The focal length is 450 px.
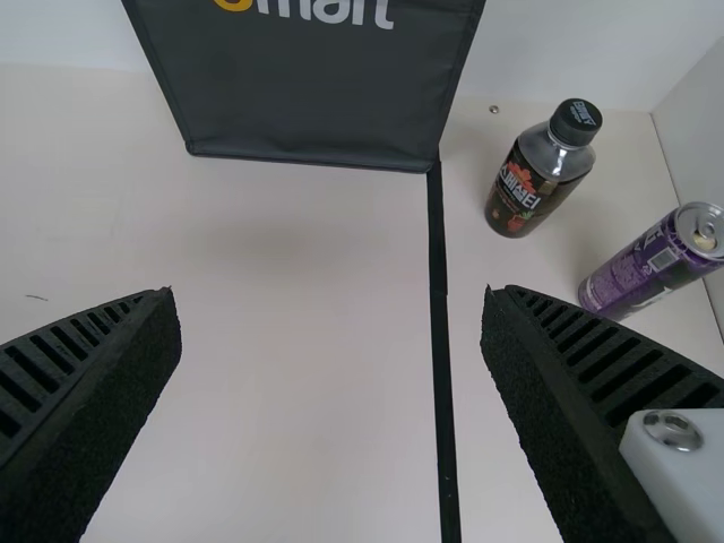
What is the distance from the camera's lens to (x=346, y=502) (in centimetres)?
38.4

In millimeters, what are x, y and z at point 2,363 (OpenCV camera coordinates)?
(-63, 16, 77)

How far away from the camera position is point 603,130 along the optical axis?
0.60 m

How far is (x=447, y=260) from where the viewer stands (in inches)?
19.44

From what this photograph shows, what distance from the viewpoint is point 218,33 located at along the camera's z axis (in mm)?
382

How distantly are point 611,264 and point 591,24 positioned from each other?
0.953 feet

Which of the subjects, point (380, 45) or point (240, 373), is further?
point (240, 373)

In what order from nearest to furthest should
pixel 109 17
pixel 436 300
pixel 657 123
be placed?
pixel 436 300 < pixel 109 17 < pixel 657 123

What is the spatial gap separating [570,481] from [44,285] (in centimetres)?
51.9

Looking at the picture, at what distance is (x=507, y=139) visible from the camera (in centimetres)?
57.8

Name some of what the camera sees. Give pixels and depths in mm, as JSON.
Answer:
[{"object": "purple can", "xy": [651, 266], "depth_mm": 378}]

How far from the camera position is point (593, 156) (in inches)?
16.16

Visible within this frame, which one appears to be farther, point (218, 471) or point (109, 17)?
point (109, 17)

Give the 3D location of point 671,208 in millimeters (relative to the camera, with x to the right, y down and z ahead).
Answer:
(388, -78, 553)

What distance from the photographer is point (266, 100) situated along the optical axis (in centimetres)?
45.1

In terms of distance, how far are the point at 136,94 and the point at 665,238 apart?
60.8 centimetres

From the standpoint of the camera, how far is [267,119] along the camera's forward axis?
18.74 inches

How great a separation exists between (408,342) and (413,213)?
6.10 inches
